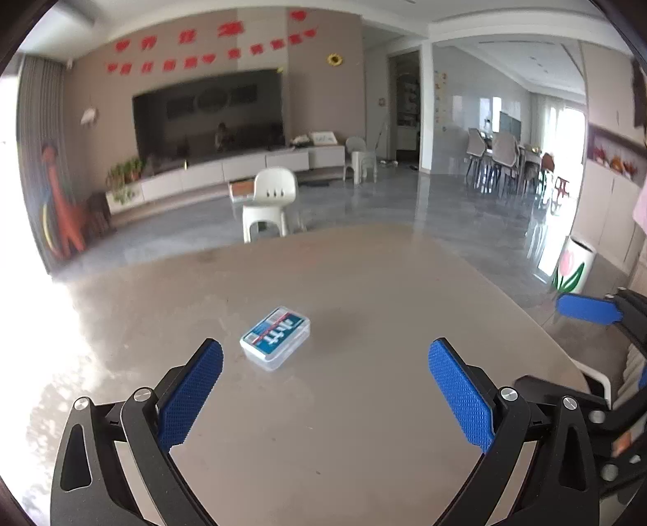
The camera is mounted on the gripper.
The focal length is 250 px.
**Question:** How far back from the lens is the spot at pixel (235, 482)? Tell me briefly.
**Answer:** Roughly 16.2 centimetres from the viewpoint.

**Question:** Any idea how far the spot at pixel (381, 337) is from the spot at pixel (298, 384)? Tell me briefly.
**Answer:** 13.1 centimetres

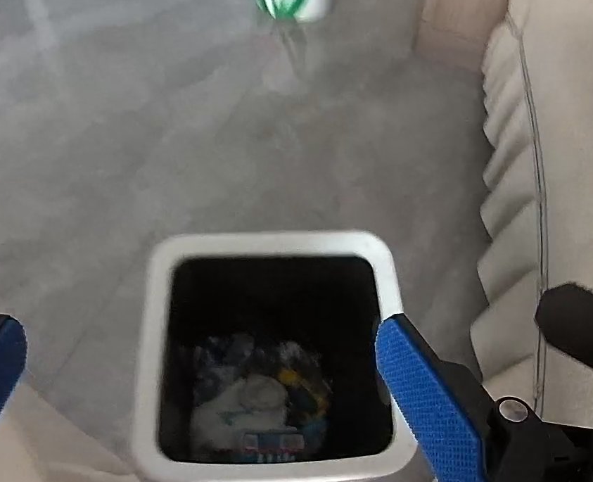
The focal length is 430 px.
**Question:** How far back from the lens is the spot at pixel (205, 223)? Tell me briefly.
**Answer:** Roughly 72.7 centimetres from the viewpoint.

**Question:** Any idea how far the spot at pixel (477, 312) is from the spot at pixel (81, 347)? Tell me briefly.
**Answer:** 62.5 centimetres

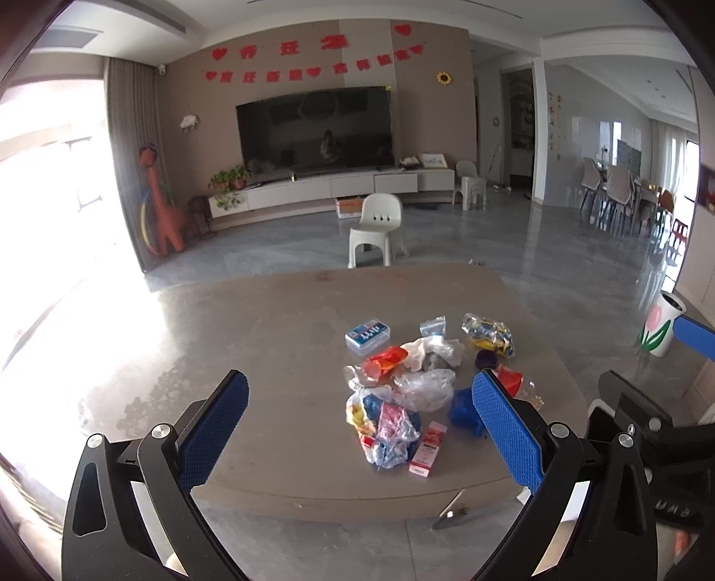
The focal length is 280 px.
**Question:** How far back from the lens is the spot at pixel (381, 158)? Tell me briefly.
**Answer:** Roughly 273.6 centimetres from the viewpoint.

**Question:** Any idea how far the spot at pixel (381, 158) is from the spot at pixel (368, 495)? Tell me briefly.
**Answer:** 304.3 centimetres

